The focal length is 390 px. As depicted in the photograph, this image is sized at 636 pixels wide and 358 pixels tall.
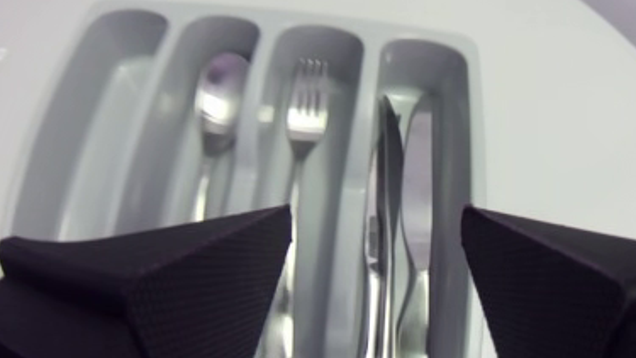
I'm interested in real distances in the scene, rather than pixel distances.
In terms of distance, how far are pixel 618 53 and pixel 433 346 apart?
340 millimetres

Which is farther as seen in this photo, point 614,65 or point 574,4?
point 574,4

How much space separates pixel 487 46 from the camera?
0.292m

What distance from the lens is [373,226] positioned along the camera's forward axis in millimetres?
228

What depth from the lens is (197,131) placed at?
0.258 metres

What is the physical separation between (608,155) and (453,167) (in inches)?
6.24

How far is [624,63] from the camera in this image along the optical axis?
28.7cm

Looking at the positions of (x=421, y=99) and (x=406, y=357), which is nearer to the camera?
(x=406, y=357)

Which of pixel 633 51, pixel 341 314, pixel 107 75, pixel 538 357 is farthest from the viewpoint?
pixel 633 51

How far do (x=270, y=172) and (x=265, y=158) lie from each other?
1.0 cm

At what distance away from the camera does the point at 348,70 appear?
0.803 ft

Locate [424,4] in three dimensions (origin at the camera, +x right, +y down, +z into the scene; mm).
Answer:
(93, -155, 308)

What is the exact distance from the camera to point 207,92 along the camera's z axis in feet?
0.807

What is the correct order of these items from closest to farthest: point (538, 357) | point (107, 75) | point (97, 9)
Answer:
point (538, 357) < point (97, 9) < point (107, 75)

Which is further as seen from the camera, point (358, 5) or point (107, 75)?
point (358, 5)

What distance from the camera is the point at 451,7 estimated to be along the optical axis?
0.307 meters

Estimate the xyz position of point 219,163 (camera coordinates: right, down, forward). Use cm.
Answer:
(-6.6, -0.9, 25.2)

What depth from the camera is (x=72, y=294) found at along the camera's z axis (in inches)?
1.86

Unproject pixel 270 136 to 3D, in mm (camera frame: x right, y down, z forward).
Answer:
(-30, -26, 244)

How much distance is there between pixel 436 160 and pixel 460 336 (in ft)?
0.388

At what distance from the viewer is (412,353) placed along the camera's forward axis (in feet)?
0.680

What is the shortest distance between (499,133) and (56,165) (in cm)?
32.4

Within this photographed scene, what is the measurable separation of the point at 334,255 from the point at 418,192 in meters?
0.071
